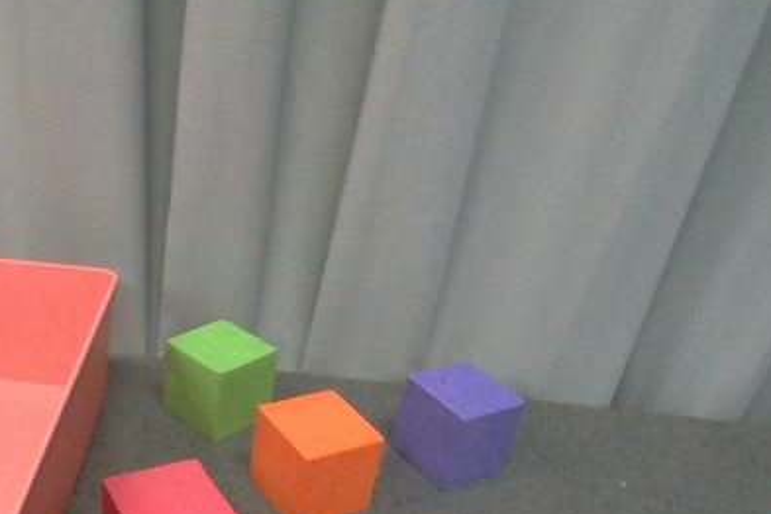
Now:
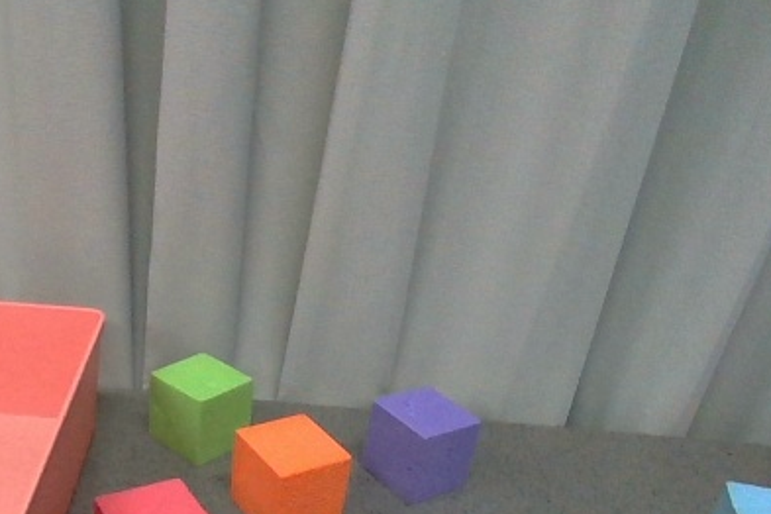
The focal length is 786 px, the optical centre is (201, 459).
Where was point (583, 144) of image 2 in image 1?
[654, 96]
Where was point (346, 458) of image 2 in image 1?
[377, 439]
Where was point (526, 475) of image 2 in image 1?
[569, 461]
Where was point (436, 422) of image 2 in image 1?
[476, 402]
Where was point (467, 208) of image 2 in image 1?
[518, 167]
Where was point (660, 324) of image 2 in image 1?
[722, 300]
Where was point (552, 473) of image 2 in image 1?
[596, 459]
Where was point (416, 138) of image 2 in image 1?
[467, 86]
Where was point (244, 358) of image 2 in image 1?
[267, 325]
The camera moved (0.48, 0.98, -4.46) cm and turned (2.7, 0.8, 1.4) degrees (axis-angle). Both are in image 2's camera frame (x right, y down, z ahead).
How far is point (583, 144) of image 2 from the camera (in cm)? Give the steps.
In image 1: (654, 96)
Lens distortion: small
Without the rotation = (654, 96) rotated by (-2.7, -0.8, -1.4) degrees = (622, 132)
Disparity in x = 622 - 583 = 39 px
Pixels from centre = 622 - 201 = 421 px
Depth = (focal length × move right - pixels from centre × move ahead) / disparity = (786 × 0.48 - 421 × (-4.46)) / 39 = (377.28 - (-1877.66)) / 39 = 2254.94 / 39 = 57.8 cm
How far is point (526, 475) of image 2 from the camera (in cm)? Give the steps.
In image 1: (569, 461)
Lens distortion: small
Without the rotation = (569, 461) rotated by (-2.7, -0.8, -1.4) degrees = (556, 489)
Disparity in x = 556 - 526 = 30 px
Pixels from centre = 556 - 201 = 355 px
Depth = (focal length × move right - pixels from centre × move ahead) / disparity = (786 × 0.48 - 355 × (-4.46)) / 30 = (377.28 - (-1583.3)) / 30 = 1960.58 / 30 = 65.4 cm
